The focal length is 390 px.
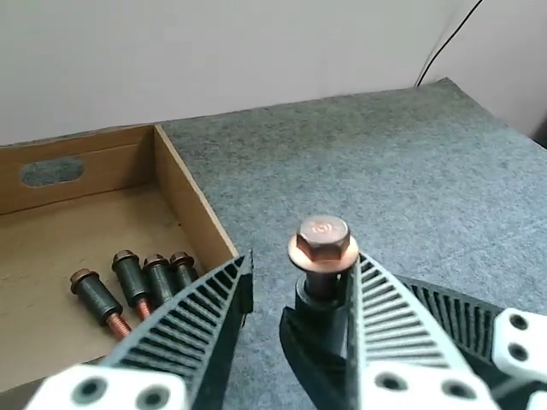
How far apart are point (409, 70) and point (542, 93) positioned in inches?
19.58

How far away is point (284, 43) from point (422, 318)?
1.543 ft

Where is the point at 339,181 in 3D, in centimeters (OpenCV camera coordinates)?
(6.9, -2.3, 39.6)

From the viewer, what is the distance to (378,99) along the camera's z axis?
53.0 cm

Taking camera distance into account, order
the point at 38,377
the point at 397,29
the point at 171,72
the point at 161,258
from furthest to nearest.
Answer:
1. the point at 397,29
2. the point at 171,72
3. the point at 161,258
4. the point at 38,377

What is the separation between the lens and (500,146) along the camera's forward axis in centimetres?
48.9

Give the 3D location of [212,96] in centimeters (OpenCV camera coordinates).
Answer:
(-7.8, -13.9, 49.5)

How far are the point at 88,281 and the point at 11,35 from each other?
0.807 ft

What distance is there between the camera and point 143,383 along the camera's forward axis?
7.2 centimetres

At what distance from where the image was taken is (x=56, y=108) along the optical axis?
410mm

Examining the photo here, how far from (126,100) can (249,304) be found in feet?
1.276

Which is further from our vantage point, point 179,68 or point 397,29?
point 397,29

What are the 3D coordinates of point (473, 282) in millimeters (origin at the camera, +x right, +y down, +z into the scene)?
(170, 66, 329)

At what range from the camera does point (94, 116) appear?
17.16 inches

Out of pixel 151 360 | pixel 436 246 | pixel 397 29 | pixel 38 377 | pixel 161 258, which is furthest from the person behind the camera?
pixel 397 29

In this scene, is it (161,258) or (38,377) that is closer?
(38,377)

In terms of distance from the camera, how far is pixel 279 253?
0.322 m

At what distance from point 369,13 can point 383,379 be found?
21.83 inches

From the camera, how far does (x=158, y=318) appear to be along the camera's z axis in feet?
0.311

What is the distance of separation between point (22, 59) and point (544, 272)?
20.50 inches

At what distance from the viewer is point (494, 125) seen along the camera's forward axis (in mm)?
526

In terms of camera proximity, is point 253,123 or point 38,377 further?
point 253,123

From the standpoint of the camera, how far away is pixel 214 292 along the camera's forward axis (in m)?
0.108
